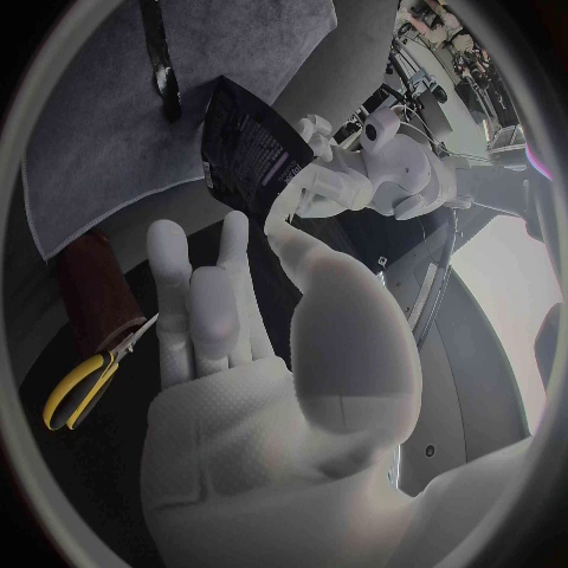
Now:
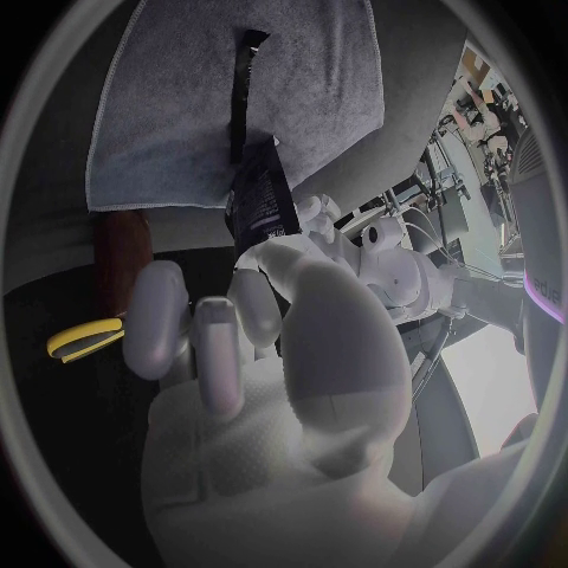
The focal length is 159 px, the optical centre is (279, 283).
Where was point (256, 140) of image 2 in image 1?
[191, 81]
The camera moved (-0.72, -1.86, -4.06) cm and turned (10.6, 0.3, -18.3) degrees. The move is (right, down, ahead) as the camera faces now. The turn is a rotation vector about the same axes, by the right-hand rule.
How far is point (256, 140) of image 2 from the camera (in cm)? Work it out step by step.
In image 1: (191, 81)
Lens distortion: too large to triangulate
Depth ~ 16.4 cm
